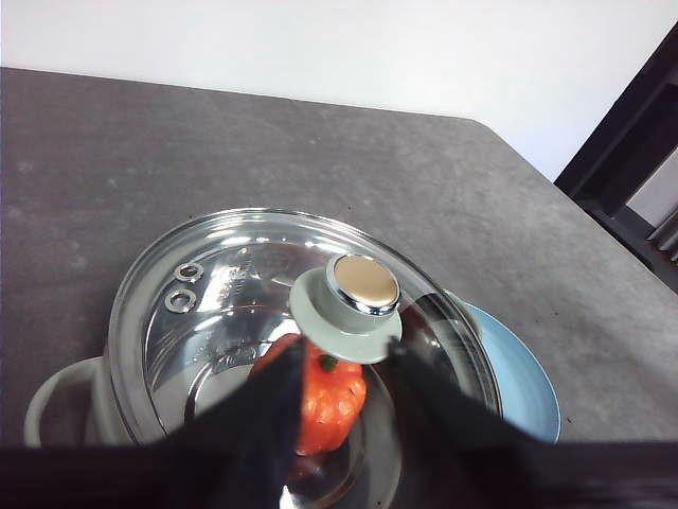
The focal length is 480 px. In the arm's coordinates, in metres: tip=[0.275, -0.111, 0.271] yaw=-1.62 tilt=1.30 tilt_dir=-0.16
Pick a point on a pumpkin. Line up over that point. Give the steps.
Pumpkin: pixel (322, 398)
Spot straight below the gripper: below the picture
Error right in the picture ≈ 0.041 m
Error up in the picture ≈ 0.101 m
Picture right, in the arm's axes = (cos(yaw), sin(yaw)) = (cos(-1.62), sin(-1.62)) = (-0.049, -0.999)
Picture up, in the arm's axes = (-sin(yaw), cos(yaw)) = (0.999, -0.049)
Move = error right × picture right + error up × picture up = 0.041 × (-0.049, -0.999) + 0.101 × (0.999, -0.049) = (0.099, -0.046) m
New position = tip + move = (0.275, -0.111) + (0.099, -0.046) = (0.374, -0.157) m
Distance to move = √(0.099² + (-0.046)²) = 0.109 m
Lined up before moving (within 0.02 m)? 0.109 ≥ 0.02, so no
